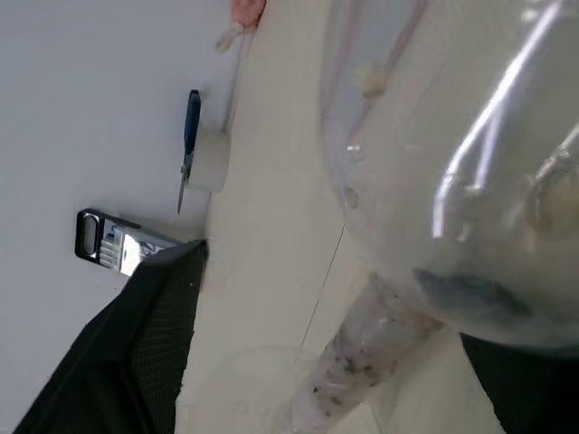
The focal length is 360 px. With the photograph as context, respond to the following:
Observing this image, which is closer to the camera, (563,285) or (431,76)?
(563,285)

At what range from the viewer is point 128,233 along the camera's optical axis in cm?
56.0

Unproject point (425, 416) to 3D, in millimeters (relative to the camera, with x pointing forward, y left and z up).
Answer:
(109, -43, -62)

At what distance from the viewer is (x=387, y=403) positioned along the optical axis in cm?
13.0

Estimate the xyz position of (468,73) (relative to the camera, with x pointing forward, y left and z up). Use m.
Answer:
(0.120, -0.062, 0.048)

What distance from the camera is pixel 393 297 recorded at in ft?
0.39

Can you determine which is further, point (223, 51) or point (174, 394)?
point (223, 51)

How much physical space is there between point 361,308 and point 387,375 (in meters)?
0.03

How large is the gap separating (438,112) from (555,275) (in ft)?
0.22

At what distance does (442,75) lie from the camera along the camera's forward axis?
0.432 ft

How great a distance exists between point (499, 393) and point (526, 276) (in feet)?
0.10

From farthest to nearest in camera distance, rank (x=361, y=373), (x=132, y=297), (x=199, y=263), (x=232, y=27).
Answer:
(x=232, y=27) → (x=361, y=373) → (x=199, y=263) → (x=132, y=297)

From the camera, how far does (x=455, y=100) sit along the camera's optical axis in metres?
0.12

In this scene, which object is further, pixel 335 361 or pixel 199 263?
pixel 335 361

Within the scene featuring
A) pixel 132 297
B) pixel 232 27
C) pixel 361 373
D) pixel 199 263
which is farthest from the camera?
pixel 232 27

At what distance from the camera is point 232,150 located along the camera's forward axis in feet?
1.70

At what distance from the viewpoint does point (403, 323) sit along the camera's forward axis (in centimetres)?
11.4

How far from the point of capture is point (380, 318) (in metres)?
0.12

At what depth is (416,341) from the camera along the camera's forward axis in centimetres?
11.4

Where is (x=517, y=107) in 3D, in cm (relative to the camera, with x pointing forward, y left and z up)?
(10.1, -6.6, 3.1)

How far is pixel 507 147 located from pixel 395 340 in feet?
0.23

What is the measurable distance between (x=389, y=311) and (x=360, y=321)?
0.02 meters

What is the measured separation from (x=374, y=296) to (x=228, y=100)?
1.739 feet
